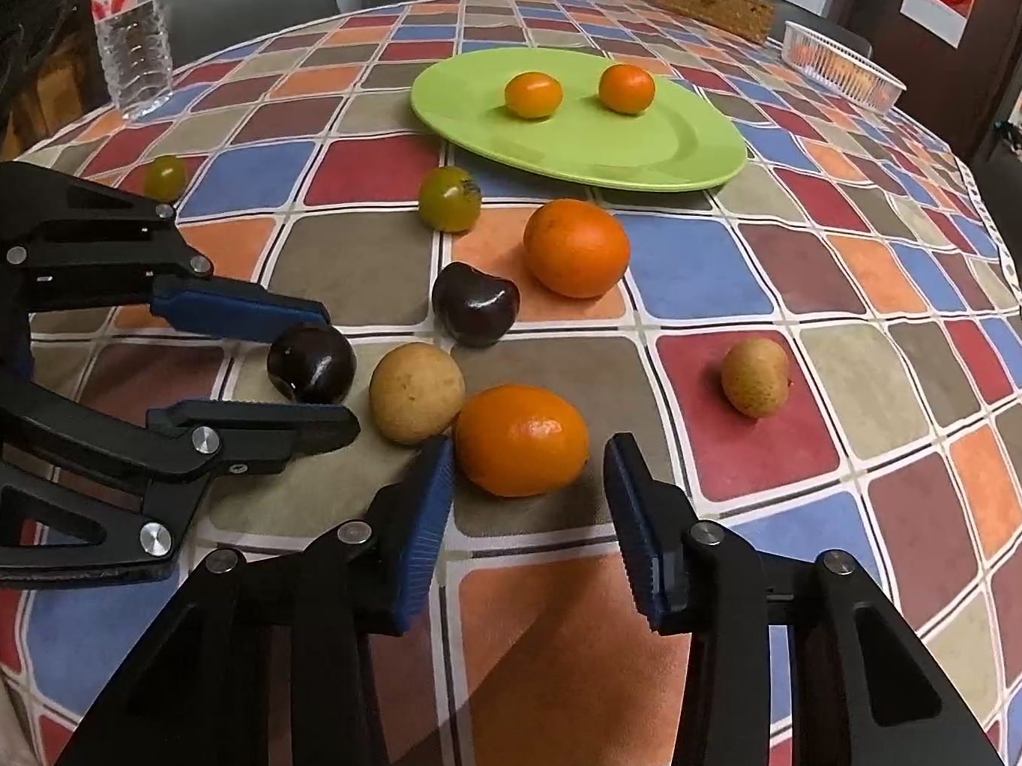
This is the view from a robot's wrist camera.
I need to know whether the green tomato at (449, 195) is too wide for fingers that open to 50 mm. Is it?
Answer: No
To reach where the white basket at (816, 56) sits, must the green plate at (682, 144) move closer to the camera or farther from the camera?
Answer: farther
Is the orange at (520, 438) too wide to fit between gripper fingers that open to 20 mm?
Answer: Yes
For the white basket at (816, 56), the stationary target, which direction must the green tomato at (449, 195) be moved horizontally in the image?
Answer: right
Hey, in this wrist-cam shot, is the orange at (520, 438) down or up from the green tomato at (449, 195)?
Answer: down
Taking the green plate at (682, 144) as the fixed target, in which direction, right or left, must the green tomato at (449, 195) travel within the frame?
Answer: right
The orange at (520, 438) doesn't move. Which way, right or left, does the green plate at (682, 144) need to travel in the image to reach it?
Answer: left
